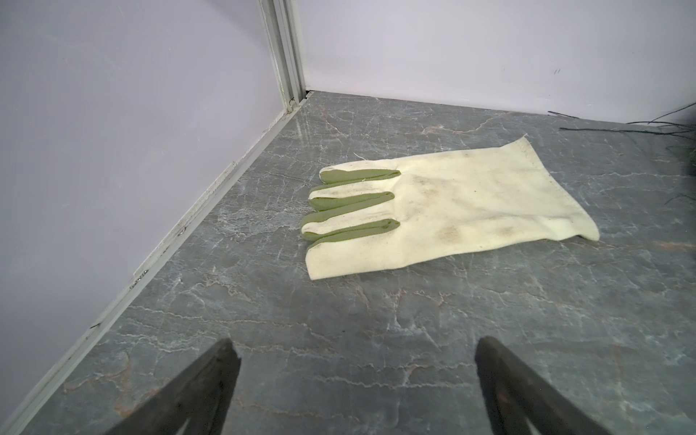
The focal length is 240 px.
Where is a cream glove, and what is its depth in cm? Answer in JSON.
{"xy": [407, 210], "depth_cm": 22.6}
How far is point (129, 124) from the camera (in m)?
0.237
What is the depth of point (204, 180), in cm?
31.5
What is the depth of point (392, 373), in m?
0.155
